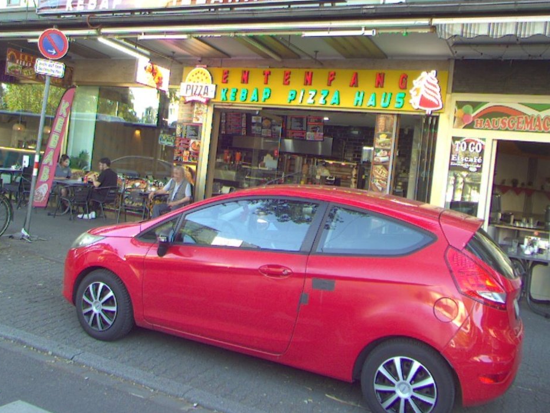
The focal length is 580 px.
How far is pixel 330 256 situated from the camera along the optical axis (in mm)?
4093

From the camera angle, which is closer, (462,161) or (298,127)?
(462,161)

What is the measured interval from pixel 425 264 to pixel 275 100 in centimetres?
704

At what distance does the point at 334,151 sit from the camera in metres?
16.2

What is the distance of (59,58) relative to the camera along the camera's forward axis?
26.2ft

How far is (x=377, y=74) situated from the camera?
9.74 meters

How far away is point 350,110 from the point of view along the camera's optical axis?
10016 millimetres

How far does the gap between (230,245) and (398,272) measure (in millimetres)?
1373

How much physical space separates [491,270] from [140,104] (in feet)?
31.3

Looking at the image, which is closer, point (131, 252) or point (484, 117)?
point (131, 252)

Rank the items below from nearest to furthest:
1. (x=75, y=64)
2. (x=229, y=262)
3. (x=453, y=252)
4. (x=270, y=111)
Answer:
(x=453, y=252)
(x=229, y=262)
(x=270, y=111)
(x=75, y=64)

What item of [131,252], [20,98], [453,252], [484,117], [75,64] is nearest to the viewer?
[453,252]

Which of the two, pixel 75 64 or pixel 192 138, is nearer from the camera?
pixel 192 138

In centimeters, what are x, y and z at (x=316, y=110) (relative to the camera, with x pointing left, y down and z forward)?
(-71, -163, 1028)

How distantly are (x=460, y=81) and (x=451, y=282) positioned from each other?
6.14m

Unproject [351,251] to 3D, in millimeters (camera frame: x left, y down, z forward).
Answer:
(-508, 289, 4058)

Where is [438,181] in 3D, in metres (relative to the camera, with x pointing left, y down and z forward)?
(-2.55, -0.39, 9.40)

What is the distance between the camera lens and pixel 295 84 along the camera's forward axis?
10.4 meters

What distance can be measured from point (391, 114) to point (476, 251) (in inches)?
239

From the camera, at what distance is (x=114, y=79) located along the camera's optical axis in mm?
12168

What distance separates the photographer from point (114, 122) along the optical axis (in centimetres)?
1337

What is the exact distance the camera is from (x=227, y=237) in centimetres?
462

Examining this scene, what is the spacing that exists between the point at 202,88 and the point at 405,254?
7866 millimetres
